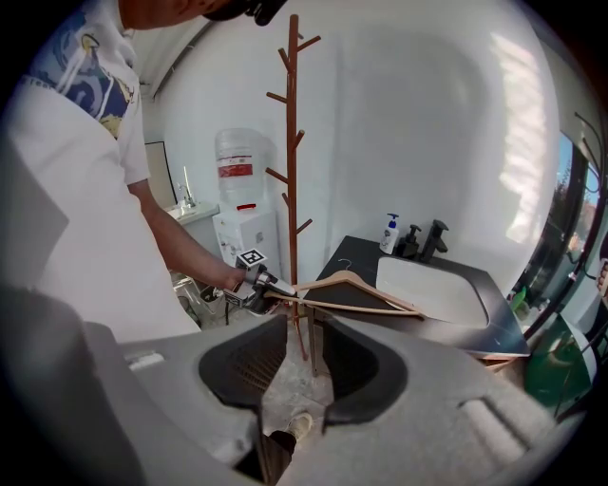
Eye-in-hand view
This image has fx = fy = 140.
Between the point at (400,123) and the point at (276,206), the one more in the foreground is the point at (400,123).
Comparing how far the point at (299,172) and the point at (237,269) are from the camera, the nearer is the point at (237,269).
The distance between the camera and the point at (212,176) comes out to 1115 mm.
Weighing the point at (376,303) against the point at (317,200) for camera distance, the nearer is the point at (376,303).
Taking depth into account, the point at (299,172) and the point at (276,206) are 270 mm apart.
